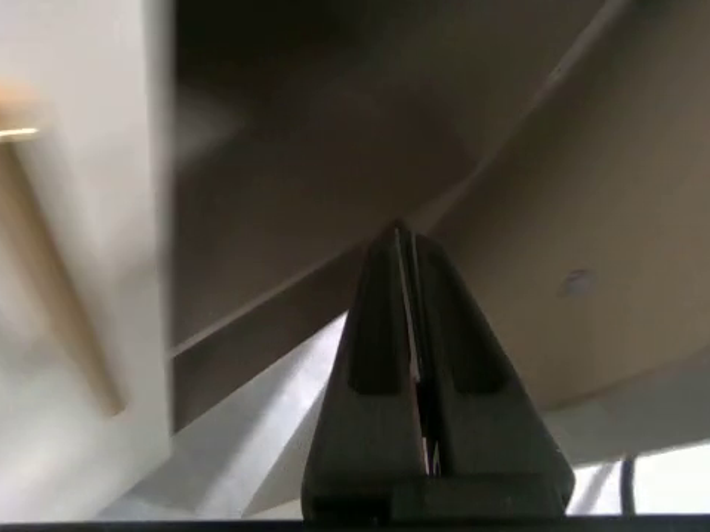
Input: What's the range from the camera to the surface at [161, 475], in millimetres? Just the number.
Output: 639
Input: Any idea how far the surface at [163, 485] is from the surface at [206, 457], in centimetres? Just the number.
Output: 6.1
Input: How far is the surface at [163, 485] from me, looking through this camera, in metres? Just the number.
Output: 0.630
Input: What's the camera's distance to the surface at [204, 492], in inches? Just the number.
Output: 25.4
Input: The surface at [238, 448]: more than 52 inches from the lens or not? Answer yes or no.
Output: No
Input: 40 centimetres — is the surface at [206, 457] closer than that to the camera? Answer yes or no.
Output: No
